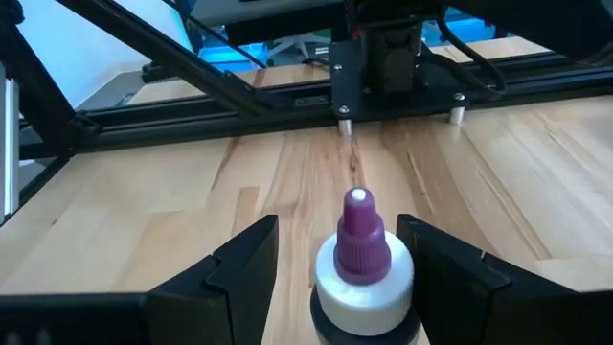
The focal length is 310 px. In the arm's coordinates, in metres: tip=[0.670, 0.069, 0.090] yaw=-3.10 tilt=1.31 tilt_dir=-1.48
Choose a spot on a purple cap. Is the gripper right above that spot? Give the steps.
Purple cap: pixel (362, 257)
Going straight down, the gripper lands at: (358, 342)
Offset right in the picture ≈ 0.006 m
Offset up in the picture ≈ -0.023 m, after correcting for the viewing angle (in raw pixels, the point is above the landing spot)
Picture right, in the arm's axes = (cos(yaw), sin(yaw)) = (cos(-3.10), sin(-3.10)) = (-0.999, -0.042)
Picture up, in the arm's axes = (-sin(yaw), cos(yaw)) = (0.042, -0.999)
Move = offset right × picture right + offset up × picture up = 0.006 × (-0.999, -0.042) + (-0.023) × (0.042, -0.999) = (-0.007, 0.023) m
Goal = tip + move = (0.670, 0.069) + (-0.007, 0.023) = (0.663, 0.092) m
Length of the move = √((-0.007)² + 0.023²) = 0.024 m
Lined up (within 0.02 m)? 0.024 ≥ 0.02, so no
